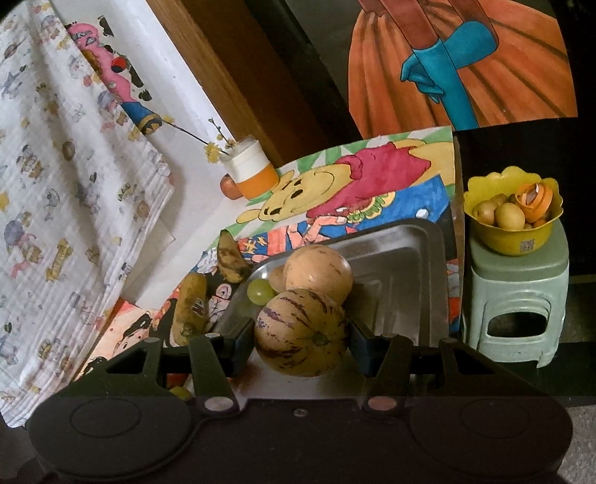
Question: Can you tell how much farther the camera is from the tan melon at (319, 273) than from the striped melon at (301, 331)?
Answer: 0.071 metres

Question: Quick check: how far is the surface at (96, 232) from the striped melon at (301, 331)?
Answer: 0.446 metres

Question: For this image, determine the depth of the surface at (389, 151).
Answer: 0.386 metres

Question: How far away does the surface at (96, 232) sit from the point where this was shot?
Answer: 0.381 metres

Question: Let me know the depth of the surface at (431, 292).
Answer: 0.155 metres

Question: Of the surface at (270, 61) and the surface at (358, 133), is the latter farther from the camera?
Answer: yes

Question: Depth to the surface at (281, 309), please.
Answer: 0.120 metres

